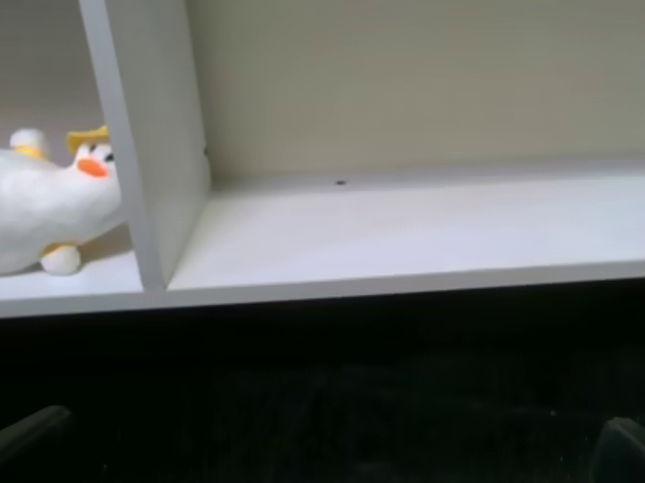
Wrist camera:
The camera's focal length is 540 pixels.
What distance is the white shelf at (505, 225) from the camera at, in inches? about 14.6 in
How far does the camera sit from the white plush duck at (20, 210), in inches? about 12.6 in
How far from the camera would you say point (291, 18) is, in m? about 0.428 m
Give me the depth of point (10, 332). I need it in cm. about 45.0 cm
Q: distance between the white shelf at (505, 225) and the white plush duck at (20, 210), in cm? about 30.8 cm
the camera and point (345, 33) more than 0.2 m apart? yes
